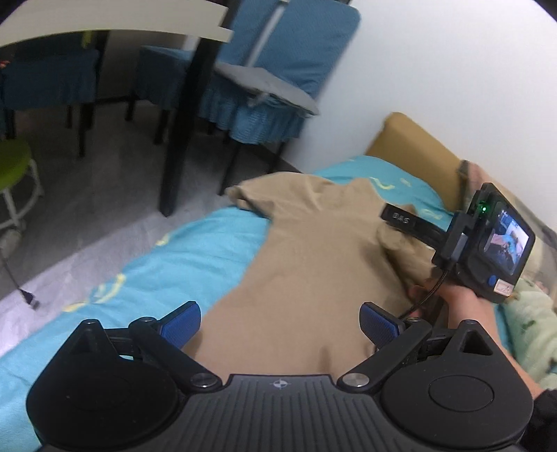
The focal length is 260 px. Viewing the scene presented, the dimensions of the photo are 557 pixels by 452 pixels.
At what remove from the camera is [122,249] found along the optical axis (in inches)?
25.78

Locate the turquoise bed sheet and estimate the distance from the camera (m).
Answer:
(167, 264), 0.234 m

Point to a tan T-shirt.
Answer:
(306, 264)

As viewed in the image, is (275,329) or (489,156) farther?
(489,156)

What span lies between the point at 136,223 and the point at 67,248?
0.808 feet

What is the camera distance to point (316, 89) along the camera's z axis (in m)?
0.992

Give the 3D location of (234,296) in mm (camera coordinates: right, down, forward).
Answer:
(-41, 49, 225)

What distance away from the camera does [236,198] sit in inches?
14.22

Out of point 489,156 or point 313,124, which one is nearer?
point 489,156

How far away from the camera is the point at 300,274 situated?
0.268 metres

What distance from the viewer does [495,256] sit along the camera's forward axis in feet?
0.557

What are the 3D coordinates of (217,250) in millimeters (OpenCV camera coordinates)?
(-67, 9, 267)

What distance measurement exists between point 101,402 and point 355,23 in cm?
127.7

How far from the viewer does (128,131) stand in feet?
3.436

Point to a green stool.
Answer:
(14, 167)

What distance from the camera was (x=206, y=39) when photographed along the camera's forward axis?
0.444m

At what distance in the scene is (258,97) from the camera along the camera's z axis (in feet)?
2.327

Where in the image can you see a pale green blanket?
(529, 330)

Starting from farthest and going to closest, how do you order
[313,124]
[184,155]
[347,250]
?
1. [313,124]
2. [184,155]
3. [347,250]

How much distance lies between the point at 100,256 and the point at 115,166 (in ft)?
1.490

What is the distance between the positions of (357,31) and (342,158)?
615 millimetres

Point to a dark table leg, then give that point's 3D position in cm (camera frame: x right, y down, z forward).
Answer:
[181,132], at (-26.6, -29.1, 61.9)
